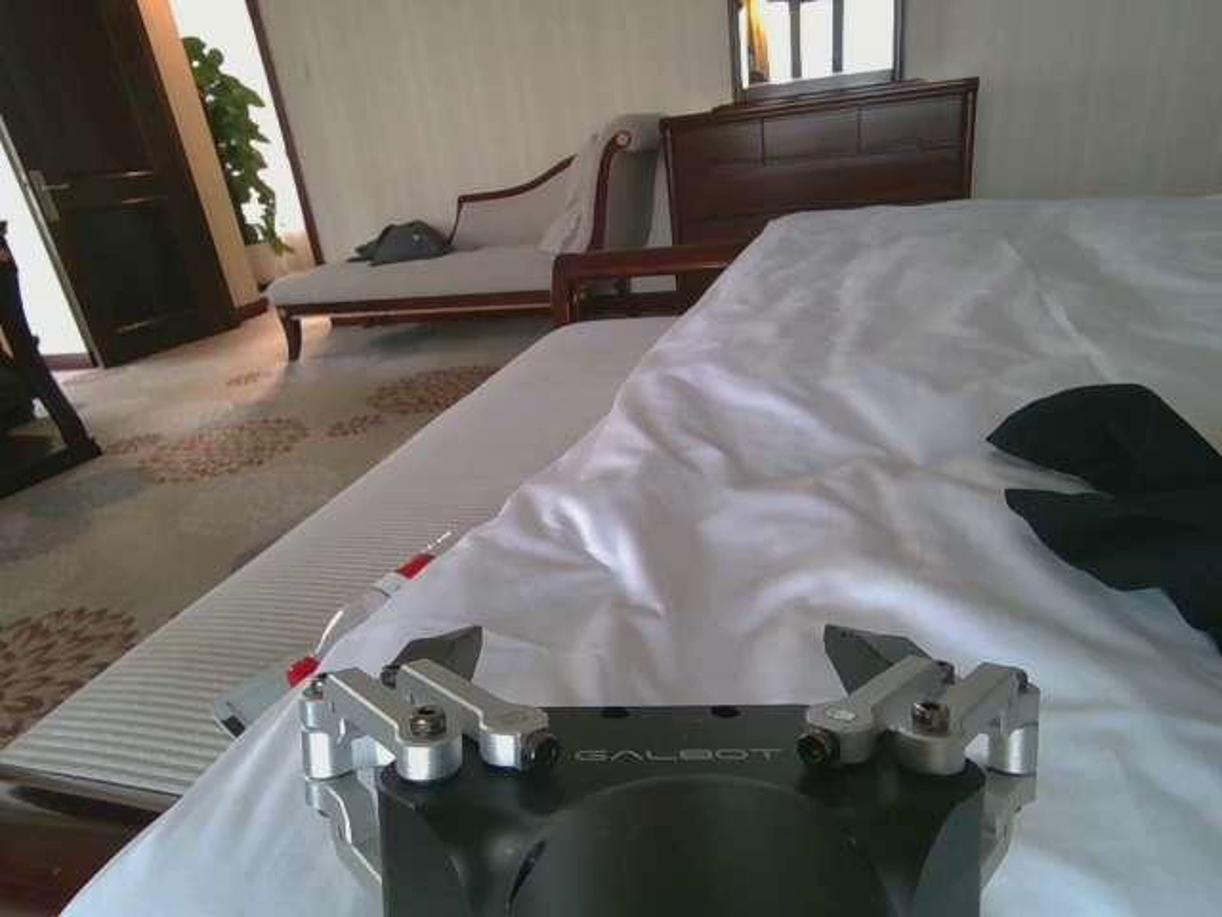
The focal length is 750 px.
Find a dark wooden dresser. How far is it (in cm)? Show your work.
Pixel: (749, 163)
Endpoints: (671, 181), (972, 141)
Size in the image = sqrt((972 - 671)^2 + (181 - 141)^2) = 304 px
True size ≈ 112.4 cm
Depth = focal length * true size / size in the image = 750 * 112.4 / 304 = 277.3 cm
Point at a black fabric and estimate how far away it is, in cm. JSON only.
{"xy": [1148, 533], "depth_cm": 31.0}
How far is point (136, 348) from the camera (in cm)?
413.0
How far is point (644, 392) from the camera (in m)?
0.664
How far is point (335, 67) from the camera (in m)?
3.728
